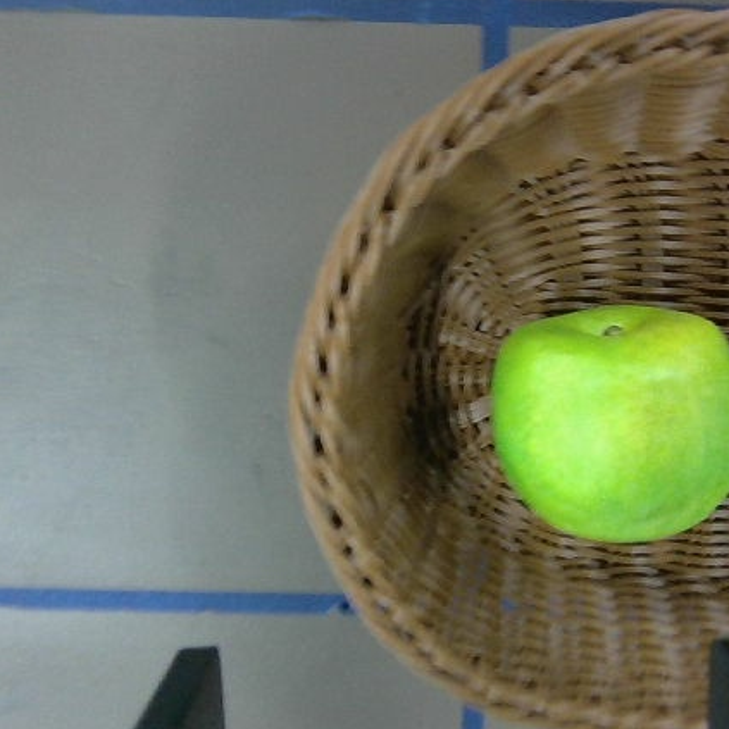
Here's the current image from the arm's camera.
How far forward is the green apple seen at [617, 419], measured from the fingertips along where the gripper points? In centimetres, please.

7.9 centimetres forward.

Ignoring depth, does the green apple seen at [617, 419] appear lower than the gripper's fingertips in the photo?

No.

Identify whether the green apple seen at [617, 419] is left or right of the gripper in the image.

Right for the green apple seen at [617, 419].

